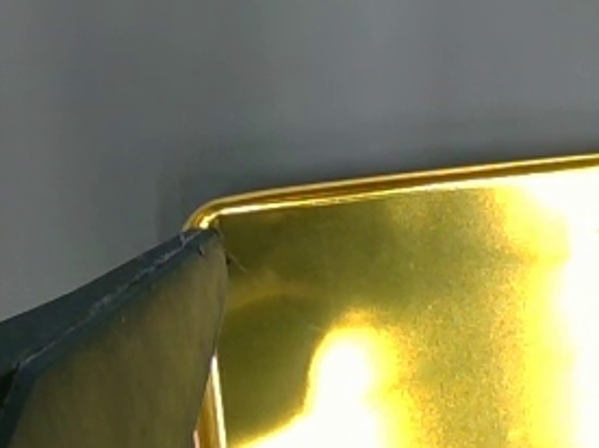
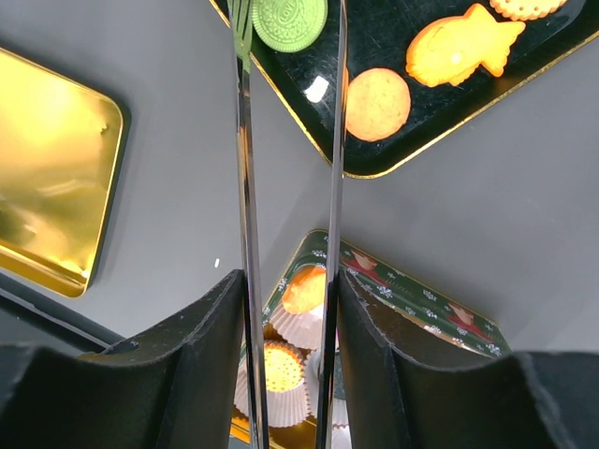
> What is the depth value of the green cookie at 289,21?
roughly 21.5 cm
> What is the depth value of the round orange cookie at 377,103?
roughly 22.4 cm
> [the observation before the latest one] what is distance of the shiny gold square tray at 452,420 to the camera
roughly 30.7 cm
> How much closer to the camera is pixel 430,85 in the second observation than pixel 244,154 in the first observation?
8.8 cm
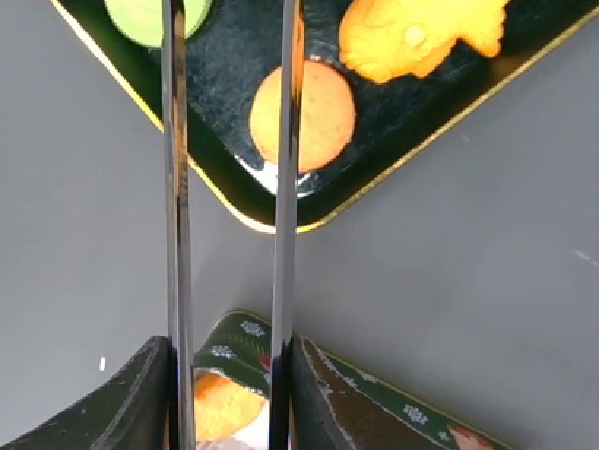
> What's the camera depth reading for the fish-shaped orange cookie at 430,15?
roughly 20.7 cm
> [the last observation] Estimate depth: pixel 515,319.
roughly 24.9 cm
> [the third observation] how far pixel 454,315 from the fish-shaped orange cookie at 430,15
roughly 12.2 cm
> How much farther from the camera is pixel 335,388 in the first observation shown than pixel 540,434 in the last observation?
4.5 cm
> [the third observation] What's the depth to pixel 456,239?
roughly 24.4 cm
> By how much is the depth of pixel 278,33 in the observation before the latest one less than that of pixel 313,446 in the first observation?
8.9 cm
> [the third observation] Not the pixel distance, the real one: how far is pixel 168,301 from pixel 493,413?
roughly 15.9 cm
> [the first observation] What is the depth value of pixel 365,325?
roughly 30.4 cm
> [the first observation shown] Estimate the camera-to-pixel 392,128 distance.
roughly 30.1 cm
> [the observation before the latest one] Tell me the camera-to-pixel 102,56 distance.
roughly 24.9 cm
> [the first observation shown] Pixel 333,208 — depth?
roughly 30.1 cm
